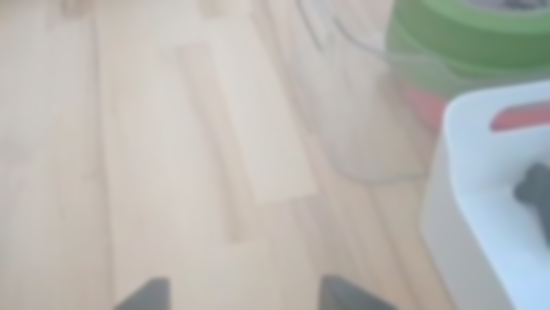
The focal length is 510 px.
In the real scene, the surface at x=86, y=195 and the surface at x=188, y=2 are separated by 228 mm, point to point.
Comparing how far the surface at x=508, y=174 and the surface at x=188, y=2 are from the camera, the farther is the surface at x=188, y=2.
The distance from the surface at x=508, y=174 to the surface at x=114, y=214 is 240 mm.
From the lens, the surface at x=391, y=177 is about 344 mm away.
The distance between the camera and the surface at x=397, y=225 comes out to 319 mm.
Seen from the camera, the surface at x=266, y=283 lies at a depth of 287 mm.
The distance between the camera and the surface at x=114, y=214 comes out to 314 mm.
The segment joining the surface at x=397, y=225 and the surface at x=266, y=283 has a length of 89 mm.
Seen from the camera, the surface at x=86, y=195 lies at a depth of 324 mm.
